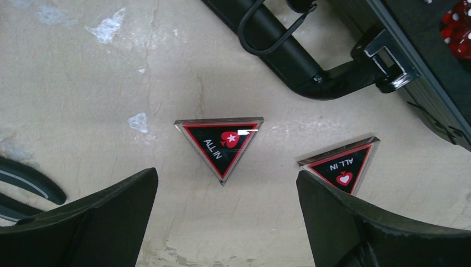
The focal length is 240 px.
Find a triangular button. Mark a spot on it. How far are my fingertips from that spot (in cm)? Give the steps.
Where the fingertips would meet: pixel (226, 174), depth ≈ 14.8 cm
Triangular button: pixel (220, 137), depth ≈ 19.5 cm
Forward = object depth − fingertip depth = 19.5 − 14.8 = 4.7 cm
Right of the fingertips ≈ -0.8 cm
Down from the fingertips ≈ -2.2 cm
Distance = √(forward² + right² + down²) = √(4.7² + (-0.8)² + (-2.2)²) = 5.3 cm
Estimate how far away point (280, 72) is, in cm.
16.8
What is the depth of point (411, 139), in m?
0.21
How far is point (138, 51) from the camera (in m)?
0.17
